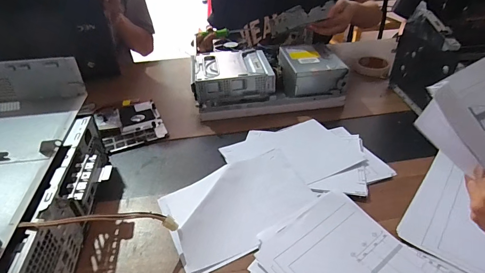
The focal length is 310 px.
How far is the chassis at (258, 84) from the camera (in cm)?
70.3
